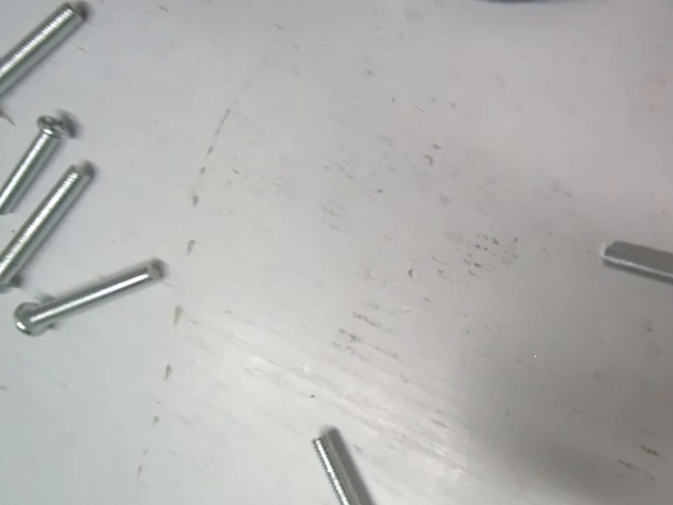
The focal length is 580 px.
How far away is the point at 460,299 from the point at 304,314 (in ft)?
0.146

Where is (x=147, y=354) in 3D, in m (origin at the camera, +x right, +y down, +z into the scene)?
(-0.051, 0.029, 0.191)

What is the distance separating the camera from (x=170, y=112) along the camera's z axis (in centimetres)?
18.6

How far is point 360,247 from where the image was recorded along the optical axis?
163 mm

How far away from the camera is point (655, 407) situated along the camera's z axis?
129 millimetres

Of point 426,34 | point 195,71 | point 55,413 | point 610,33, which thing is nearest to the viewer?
point 610,33

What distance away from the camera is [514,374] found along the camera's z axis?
5.69 inches

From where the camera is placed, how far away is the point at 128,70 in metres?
0.192

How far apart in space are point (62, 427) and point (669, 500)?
0.178 metres

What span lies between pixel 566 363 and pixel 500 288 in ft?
0.081

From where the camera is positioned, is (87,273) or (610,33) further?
(87,273)

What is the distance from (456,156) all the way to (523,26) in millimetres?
34

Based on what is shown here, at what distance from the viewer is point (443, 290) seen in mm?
153

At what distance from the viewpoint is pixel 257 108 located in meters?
0.175

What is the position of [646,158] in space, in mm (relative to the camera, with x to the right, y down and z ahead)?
(75, -22, 131)

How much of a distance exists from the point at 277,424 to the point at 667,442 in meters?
0.107

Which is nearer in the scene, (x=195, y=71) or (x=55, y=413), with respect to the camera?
(x=195, y=71)

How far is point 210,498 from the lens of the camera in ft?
0.599

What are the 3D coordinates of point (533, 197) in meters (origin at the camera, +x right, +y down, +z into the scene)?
(0.050, -0.013, 0.142)

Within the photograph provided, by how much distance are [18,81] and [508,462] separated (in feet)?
0.572

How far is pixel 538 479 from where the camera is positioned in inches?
5.58

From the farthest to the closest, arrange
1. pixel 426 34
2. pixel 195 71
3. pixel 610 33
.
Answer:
pixel 195 71
pixel 426 34
pixel 610 33

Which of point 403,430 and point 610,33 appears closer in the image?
point 610,33
